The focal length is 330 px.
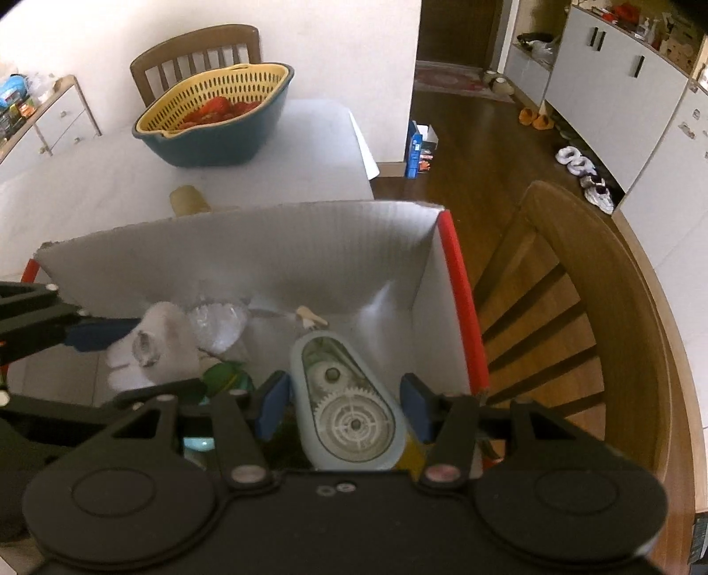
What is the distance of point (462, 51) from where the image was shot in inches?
79.78

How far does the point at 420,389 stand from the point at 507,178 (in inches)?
67.66

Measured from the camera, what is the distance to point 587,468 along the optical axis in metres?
0.049

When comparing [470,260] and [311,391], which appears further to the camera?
[470,260]

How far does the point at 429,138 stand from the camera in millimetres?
1268

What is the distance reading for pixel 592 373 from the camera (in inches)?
35.44

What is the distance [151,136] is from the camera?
26.5 cm

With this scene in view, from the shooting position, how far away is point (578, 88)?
131.0 centimetres

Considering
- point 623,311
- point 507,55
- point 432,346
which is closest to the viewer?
point 432,346

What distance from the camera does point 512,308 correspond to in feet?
1.452

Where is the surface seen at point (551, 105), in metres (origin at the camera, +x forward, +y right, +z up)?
(1.682, 1.444, 1.395)

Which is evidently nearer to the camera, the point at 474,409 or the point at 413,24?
the point at 474,409

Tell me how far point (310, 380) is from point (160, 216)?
283mm

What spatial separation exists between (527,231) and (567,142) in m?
2.074

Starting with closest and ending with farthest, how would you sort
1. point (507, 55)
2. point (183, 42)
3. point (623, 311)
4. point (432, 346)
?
point (432, 346), point (623, 311), point (183, 42), point (507, 55)

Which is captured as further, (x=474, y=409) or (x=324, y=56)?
(x=324, y=56)

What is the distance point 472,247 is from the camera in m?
1.246

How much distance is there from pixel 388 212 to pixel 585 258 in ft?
0.867

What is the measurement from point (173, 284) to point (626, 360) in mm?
389

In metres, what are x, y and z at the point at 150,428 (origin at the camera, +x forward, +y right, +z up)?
(0.074, -0.054, -0.035)

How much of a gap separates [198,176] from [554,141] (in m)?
2.272

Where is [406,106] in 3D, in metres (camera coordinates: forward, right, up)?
(1.116, 0.232, 0.770)

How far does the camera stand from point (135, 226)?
15.6cm
